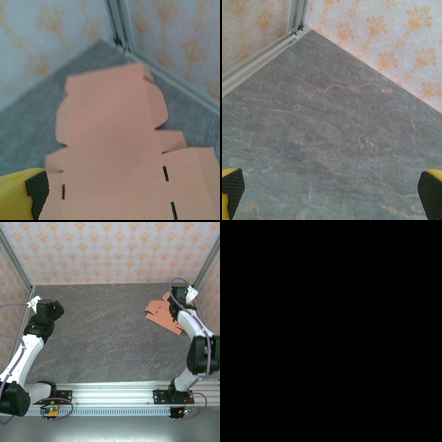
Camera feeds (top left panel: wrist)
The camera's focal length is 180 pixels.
Measure the sideways offset of the paper box at 120,138 from the jaws. (Unit: mm) No need to be exact. -> Should be 24 mm left.
If the gripper moves 200 mm in the direction it points, is it still short of the paper box at 120,138, or not? (yes/no) -> No
